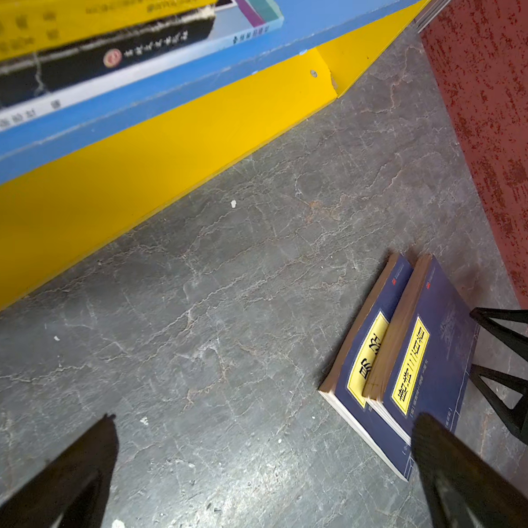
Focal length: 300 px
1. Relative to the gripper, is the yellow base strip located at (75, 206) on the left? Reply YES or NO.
YES
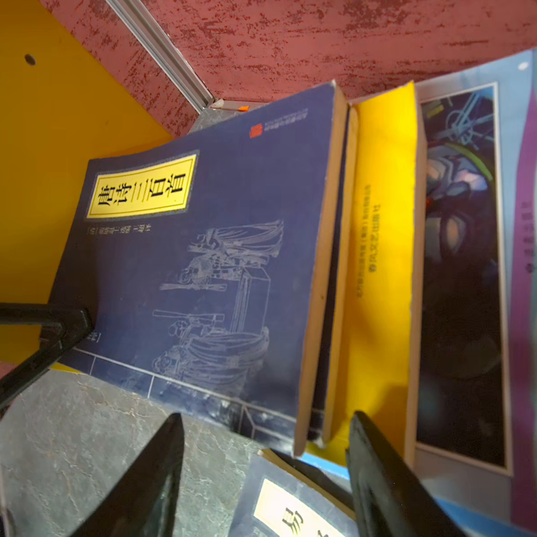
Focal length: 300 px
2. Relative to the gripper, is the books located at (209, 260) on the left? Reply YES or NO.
YES
